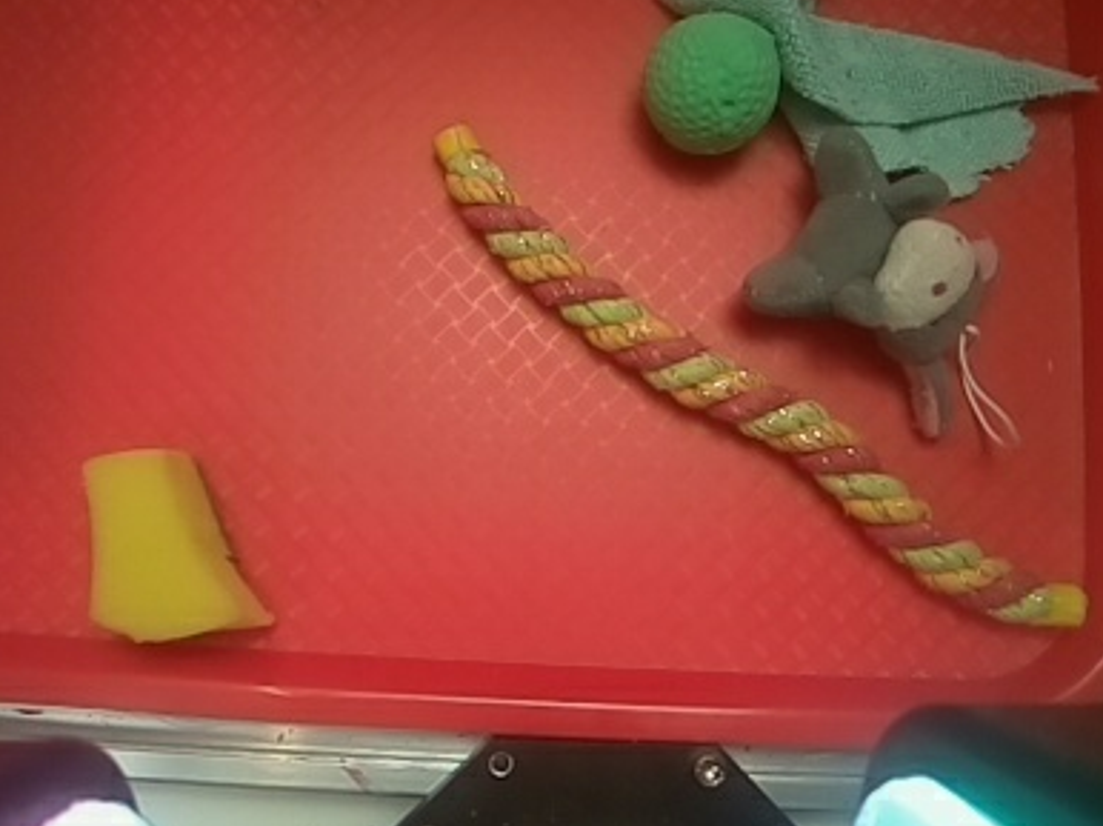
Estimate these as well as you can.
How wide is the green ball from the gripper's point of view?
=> 0.038 m
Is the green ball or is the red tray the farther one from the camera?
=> the red tray
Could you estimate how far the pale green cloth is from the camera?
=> 0.289 m
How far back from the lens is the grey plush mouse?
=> 0.257 m
